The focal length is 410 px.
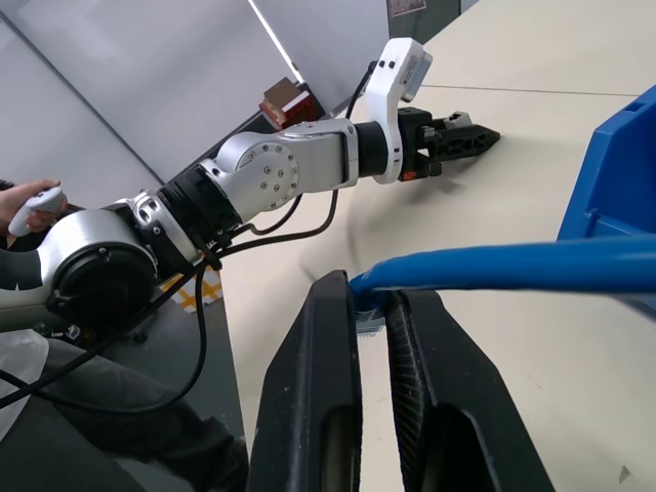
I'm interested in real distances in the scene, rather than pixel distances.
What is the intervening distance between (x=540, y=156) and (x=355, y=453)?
1.086ft

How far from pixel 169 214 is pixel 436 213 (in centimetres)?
21.5

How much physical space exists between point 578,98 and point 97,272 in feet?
1.326

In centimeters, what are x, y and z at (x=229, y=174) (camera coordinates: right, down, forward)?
(-6.8, -5.3, 29.2)

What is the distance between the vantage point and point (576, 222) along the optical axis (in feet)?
0.633

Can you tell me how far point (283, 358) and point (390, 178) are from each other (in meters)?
0.300

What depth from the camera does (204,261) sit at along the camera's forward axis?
0.998 ft

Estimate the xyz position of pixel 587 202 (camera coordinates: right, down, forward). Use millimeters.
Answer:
(122, -21, 186)

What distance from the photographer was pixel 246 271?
455 mm

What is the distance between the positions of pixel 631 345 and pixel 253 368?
0.825 ft

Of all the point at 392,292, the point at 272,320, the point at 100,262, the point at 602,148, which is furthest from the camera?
the point at 272,320

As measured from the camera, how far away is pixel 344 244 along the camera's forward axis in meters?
0.391

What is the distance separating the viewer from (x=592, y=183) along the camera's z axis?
0.601 feet

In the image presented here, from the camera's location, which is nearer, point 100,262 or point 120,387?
point 100,262

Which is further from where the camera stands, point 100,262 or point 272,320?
point 272,320

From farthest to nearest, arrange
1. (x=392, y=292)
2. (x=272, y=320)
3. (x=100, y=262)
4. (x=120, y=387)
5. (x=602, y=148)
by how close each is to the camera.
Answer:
1. (x=120, y=387)
2. (x=272, y=320)
3. (x=100, y=262)
4. (x=602, y=148)
5. (x=392, y=292)

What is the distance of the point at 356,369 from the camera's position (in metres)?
0.065

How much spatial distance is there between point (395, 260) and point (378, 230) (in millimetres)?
307

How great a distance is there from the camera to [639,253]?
0.043 m

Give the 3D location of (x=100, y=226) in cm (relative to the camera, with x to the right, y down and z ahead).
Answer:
(-14.8, -1.5, 26.6)

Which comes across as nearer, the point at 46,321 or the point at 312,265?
the point at 46,321

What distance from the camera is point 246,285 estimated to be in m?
0.433

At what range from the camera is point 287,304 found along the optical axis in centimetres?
37.1
